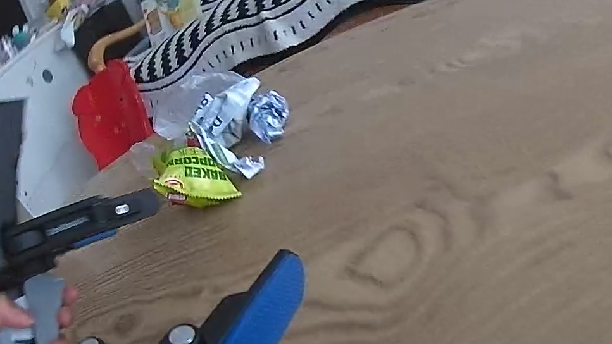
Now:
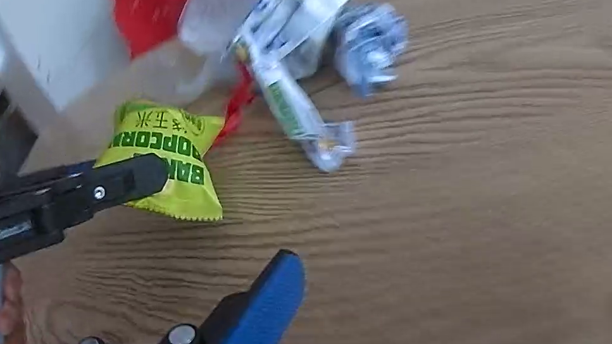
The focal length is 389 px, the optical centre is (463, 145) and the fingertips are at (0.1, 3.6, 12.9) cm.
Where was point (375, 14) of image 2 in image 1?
[269, 96]
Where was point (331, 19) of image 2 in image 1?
[245, 103]
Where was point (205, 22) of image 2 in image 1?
[169, 120]
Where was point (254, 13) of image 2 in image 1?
[200, 108]
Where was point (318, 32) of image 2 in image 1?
[238, 113]
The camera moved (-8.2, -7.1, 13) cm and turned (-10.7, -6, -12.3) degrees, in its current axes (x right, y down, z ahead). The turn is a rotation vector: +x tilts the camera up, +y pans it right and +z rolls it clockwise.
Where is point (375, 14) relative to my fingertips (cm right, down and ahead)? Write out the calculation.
Same point in image 1: (269, 96)
Lens distortion: too large to triangulate
Depth by eye: about 21.8 cm
Right of the camera: about -5.2 cm
Down from the camera: about -7.8 cm
Offset = (right, down, depth) - fingertips = (-5.2, -7.8, 21.8) - (0.1, 3.6, 12.9) = (-5.3, -11.4, 8.9) cm
Between the fingers? no
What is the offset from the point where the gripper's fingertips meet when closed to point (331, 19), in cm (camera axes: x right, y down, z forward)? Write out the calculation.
Same point in image 1: (245, 103)
Lens distortion: too large to triangulate
Depth by eye: about 22.2 cm
Right of the camera: about -8.2 cm
Down from the camera: about -7.8 cm
Offset = (right, down, depth) - fingertips = (-8.2, -7.8, 22.2) - (0.1, 3.6, 12.9) = (-8.3, -11.4, 9.3) cm
Between the fingers? no
